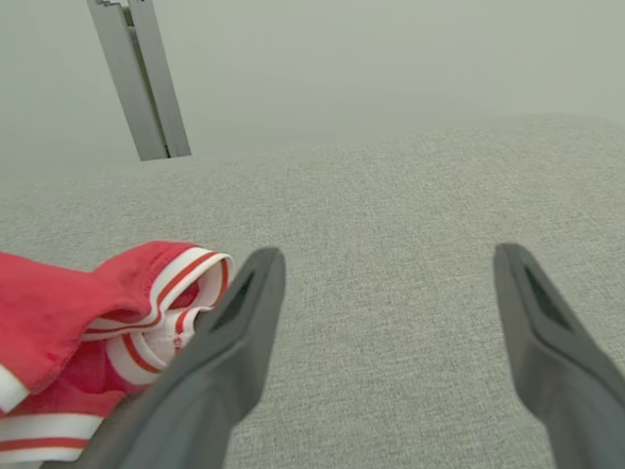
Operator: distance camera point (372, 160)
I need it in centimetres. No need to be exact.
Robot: approx. 45 cm
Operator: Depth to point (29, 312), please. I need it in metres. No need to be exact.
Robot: approx. 0.21 m
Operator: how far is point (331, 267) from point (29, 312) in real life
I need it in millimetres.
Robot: approx. 161 mm
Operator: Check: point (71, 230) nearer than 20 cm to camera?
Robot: no
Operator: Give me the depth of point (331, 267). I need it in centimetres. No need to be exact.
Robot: approx. 32 cm
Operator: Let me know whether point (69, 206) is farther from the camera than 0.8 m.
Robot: no
